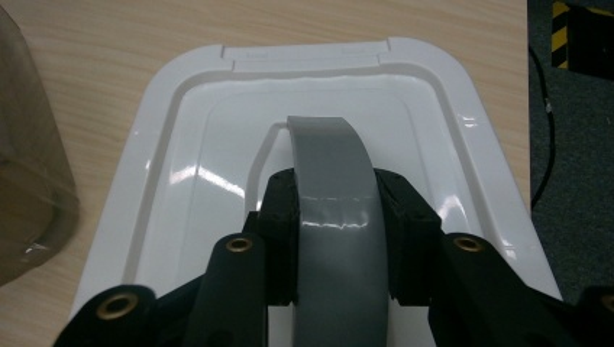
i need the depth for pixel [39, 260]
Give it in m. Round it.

The distance from the camera to pixel [39, 260] is 0.16 meters.

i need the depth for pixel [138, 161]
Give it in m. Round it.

The distance from the camera to pixel [138, 161] is 0.17 meters.

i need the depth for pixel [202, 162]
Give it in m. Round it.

The distance from the camera to pixel [202, 162] is 0.18 meters.

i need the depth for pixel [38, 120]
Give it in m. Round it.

The distance from the camera to pixel [38, 120] is 0.20 meters.

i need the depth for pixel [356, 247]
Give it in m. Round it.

The distance from the camera to pixel [356, 247] is 0.08 meters.

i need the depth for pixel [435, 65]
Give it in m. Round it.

The distance from the camera to pixel [435, 65] is 0.20 meters.

